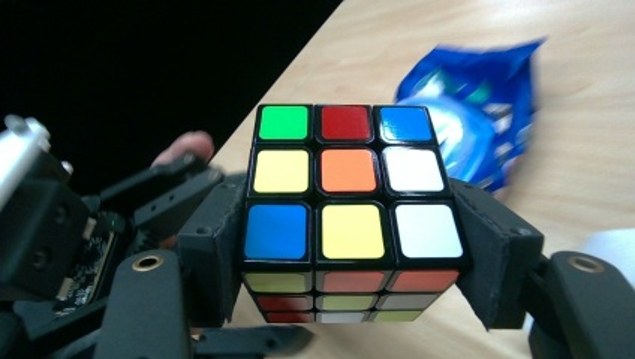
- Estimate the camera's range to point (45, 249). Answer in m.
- 0.121 metres
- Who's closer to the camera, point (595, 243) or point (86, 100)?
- point (595, 243)
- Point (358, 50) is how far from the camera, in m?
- 0.450 metres
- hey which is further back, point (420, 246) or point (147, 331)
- point (420, 246)
